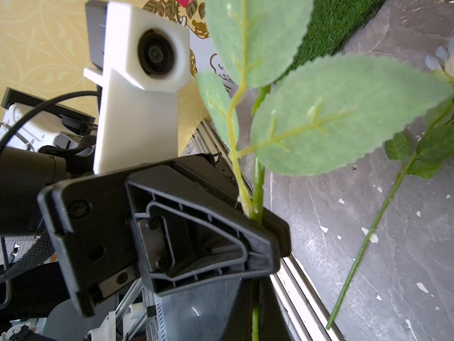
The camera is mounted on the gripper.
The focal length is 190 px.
[INFO] the green stem at pixel 413,157 ahead of fingertips along the tool axis: 19.5cm
[INFO] hand lateral shift for the green stem at pixel 413,157: Right 23.1cm
